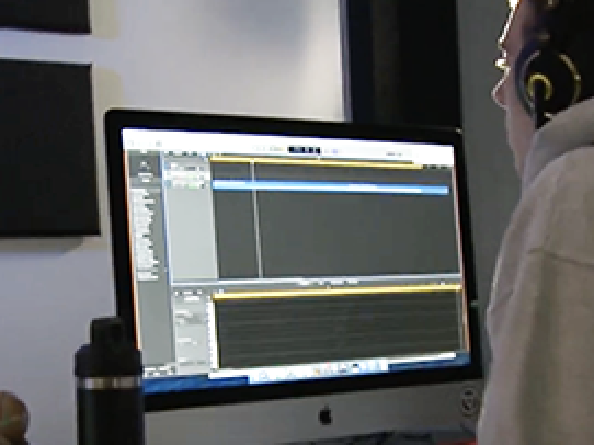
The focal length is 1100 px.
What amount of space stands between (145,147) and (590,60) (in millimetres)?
588

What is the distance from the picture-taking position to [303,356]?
61.0 inches

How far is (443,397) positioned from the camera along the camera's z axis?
1.67 m

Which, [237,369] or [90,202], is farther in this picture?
[90,202]

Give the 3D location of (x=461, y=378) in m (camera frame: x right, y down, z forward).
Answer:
(0.26, 0.24, 1.70)

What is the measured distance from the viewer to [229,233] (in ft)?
5.00

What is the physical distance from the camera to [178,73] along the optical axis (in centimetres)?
214

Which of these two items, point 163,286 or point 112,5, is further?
point 112,5

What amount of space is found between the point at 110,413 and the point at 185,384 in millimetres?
314

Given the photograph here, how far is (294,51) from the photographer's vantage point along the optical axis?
91.5 inches

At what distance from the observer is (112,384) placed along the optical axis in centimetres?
113

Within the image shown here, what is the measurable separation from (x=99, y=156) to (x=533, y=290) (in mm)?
1234

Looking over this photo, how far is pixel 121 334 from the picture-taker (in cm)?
117

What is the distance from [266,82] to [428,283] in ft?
2.37

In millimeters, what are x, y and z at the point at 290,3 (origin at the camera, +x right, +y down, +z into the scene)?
(-14, -455, 2339)

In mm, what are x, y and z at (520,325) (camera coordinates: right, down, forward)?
(192, 89, 947)

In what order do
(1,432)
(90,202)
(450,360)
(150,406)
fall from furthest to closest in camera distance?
1. (90,202)
2. (450,360)
3. (150,406)
4. (1,432)

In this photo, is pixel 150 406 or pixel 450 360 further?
pixel 450 360

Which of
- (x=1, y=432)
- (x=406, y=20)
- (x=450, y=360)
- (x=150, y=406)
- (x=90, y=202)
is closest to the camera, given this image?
(x=1, y=432)

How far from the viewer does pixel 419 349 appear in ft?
5.47

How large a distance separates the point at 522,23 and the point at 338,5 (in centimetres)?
110

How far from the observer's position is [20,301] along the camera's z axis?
6.32 ft

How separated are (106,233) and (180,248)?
1.95 feet
